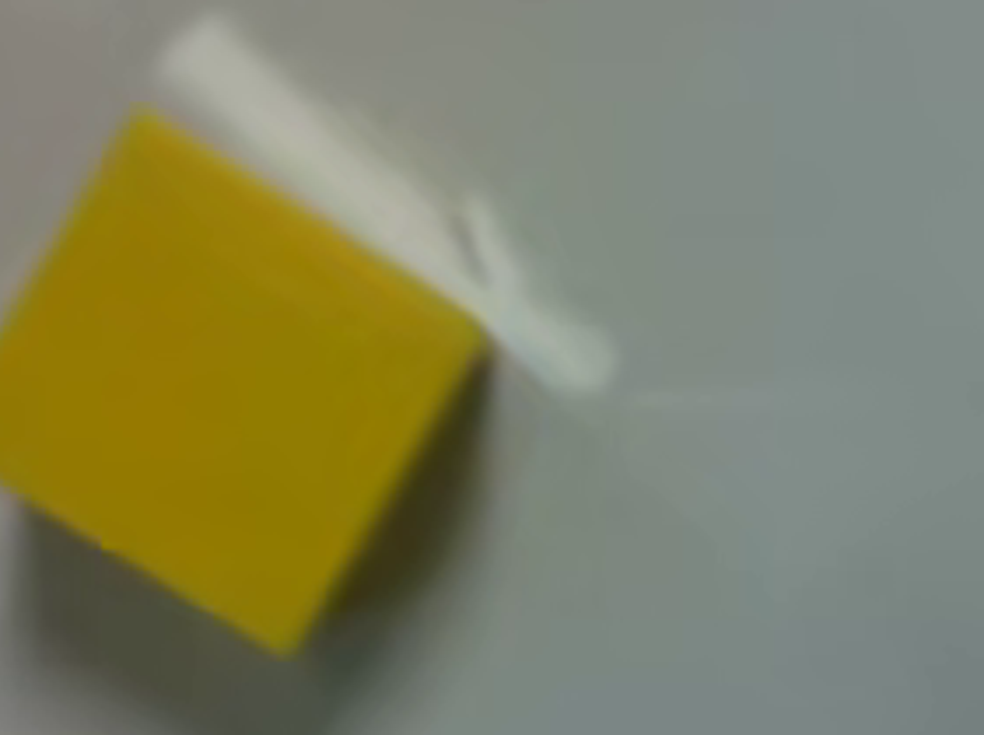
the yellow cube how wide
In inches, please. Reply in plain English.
The span of the yellow cube from edge to edge is 1.7 inches.
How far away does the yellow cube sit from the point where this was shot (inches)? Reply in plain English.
The estimated depth of the yellow cube from the camera is 8.8 inches.
